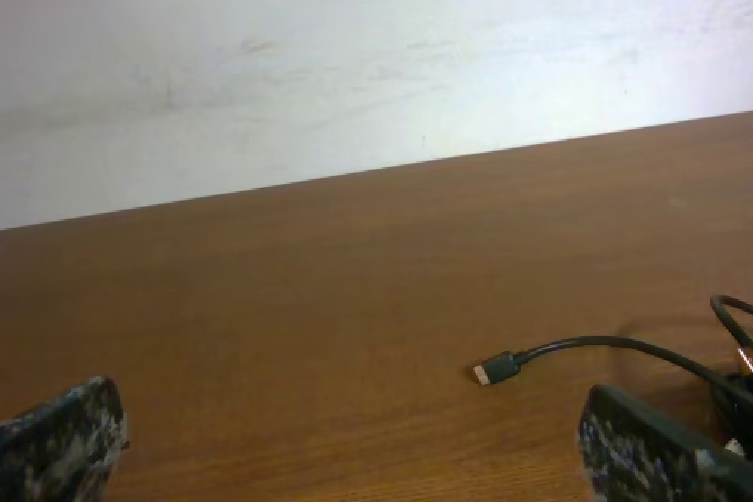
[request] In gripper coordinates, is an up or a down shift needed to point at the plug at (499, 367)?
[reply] down
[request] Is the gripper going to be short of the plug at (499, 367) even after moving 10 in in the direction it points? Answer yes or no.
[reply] no
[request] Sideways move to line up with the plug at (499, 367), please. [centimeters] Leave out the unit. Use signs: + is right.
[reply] 9.0
